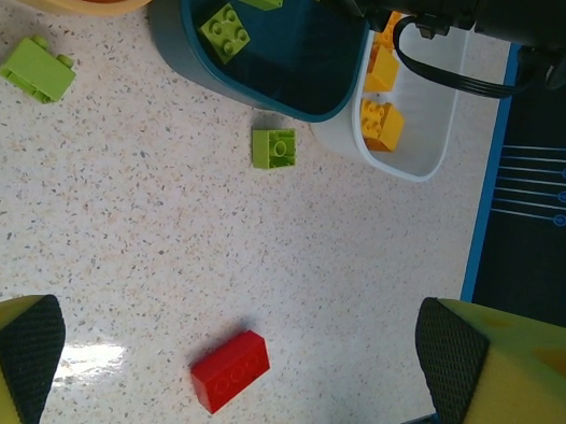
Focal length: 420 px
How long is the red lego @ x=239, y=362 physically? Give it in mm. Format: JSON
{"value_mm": 68}
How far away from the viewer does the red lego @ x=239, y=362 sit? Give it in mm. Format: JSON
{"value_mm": 338}
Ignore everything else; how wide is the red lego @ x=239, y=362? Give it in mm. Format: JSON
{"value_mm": 38}
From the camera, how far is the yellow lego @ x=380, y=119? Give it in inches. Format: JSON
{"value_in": 15.7}
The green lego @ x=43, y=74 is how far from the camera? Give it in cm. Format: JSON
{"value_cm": 21.9}
